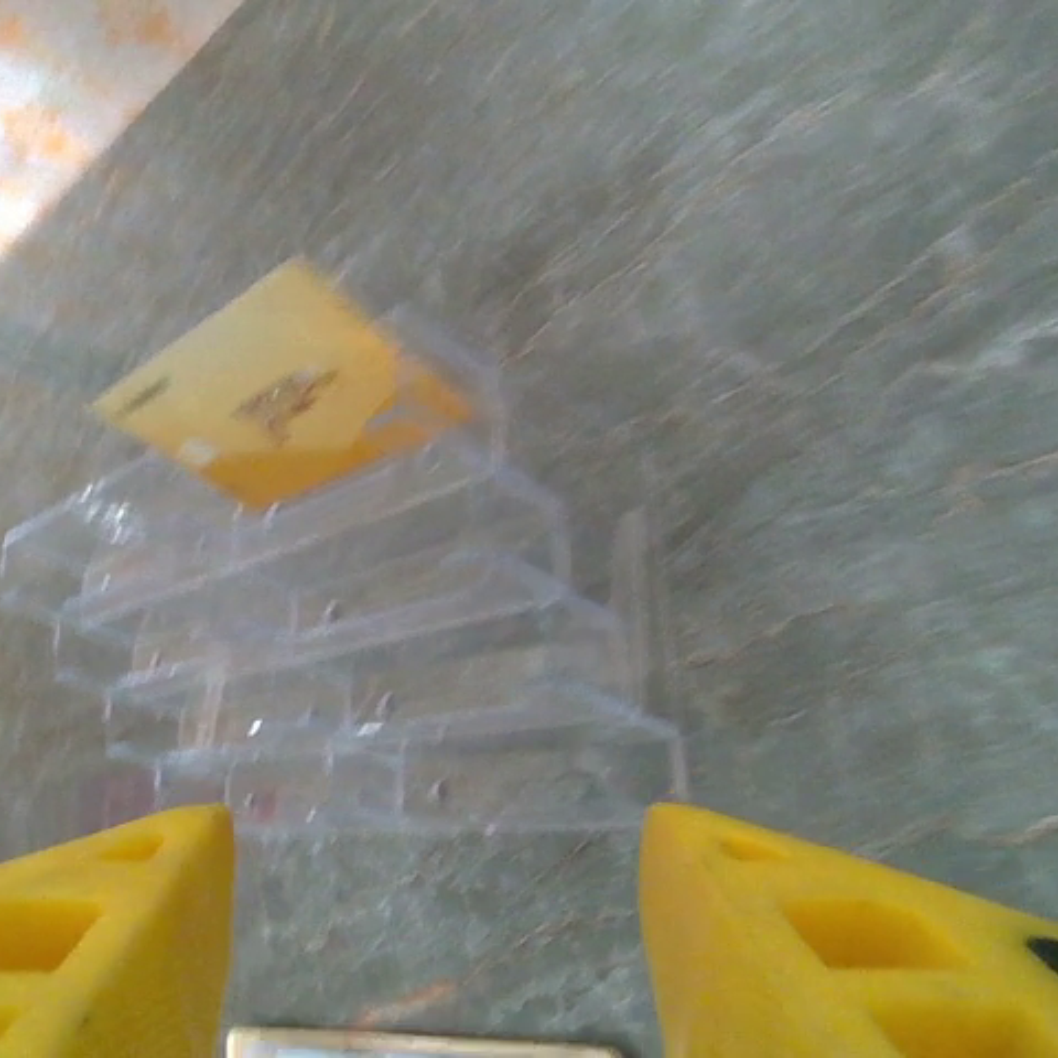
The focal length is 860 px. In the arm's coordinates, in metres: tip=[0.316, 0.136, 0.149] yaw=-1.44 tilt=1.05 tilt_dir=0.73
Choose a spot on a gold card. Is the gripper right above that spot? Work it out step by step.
Gold card: at (283, 395)
Going straight down, the gripper lands at: (876, 836)
Error right in the picture ~ -0.087 m
Error up in the picture ~ 0.101 m
Picture right, in the arm's axes = (cos(yaw), sin(yaw)) = (cos(-1.44), sin(-1.44)) = (0.130, -0.991)
Picture up, in the arm's axes = (-sin(yaw), cos(yaw)) = (0.991, 0.130)
Move = error right * picture right + error up * picture up = -0.087 * (0.130, -0.991) + 0.101 * (0.991, 0.130) = (0.089, 0.099) m
Target = tip + move = (0.316, 0.136) + (0.089, 0.099) = (0.405, 0.235) m
Length of the move = sqrt(0.089**2 + 0.099**2) = 0.133 m
Lined up (within 0.02 m)? 0.133 >= 0.02, so no
